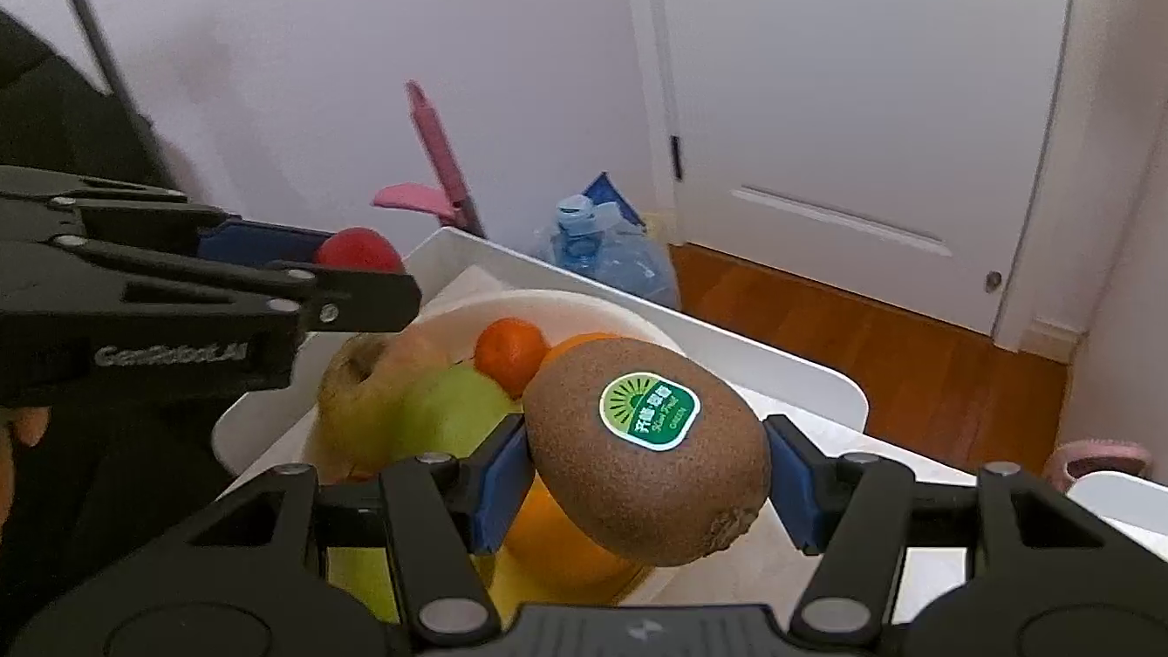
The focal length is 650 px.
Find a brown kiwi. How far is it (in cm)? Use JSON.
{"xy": [674, 506], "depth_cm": 11.0}
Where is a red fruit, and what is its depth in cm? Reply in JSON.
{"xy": [364, 250], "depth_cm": 18.4}
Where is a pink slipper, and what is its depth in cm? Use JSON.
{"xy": [1076, 459], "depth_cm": 51.8}
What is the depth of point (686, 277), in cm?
151.3
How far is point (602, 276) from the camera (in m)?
0.942
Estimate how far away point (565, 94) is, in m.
1.162
